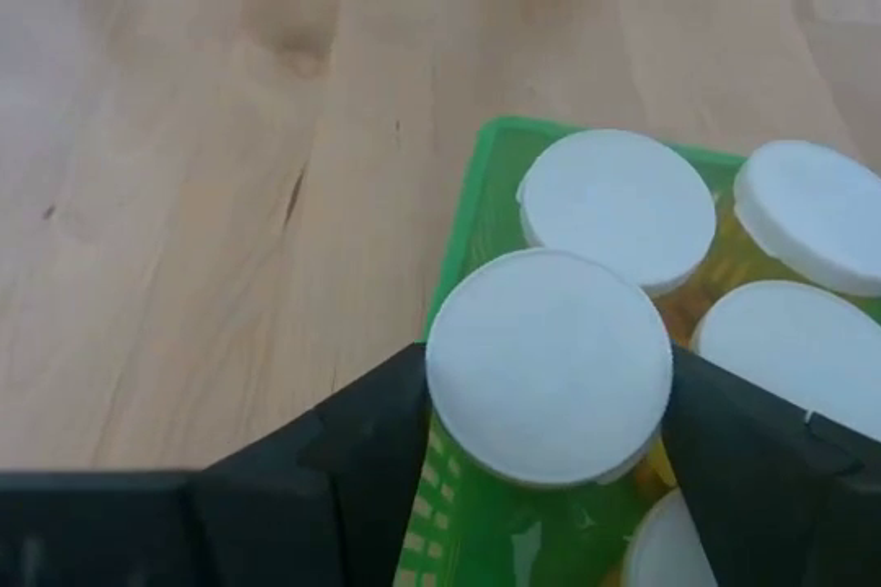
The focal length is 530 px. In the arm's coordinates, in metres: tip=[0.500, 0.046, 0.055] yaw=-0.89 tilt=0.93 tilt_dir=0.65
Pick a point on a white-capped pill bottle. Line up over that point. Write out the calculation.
White-capped pill bottle: at (548, 366)
Where the gripper would land: (542, 381)
Offset right in the image ~ 0.000 m
Offset up in the image ~ -0.004 m
Image right, in the arm's axes = (cos(yaw), sin(yaw)) = (cos(-0.89), sin(-0.89)) = (0.629, -0.777)
Image up, in the arm's axes = (-sin(yaw), cos(yaw)) = (0.777, 0.629)
Move = offset right * image right + offset up * image up = 0.000 * (0.629, -0.777) + (-0.004) * (0.777, 0.629) = (-0.003, -0.003) m
Target = tip + move = (0.500, 0.046) + (-0.003, -0.003) = (0.497, 0.043) m
Length of the move = sqrt((-0.003)**2 + (-0.003)**2) = 0.004 m
Lined up before the move (within 0.02 m)? 0.004 < 0.02, so yes
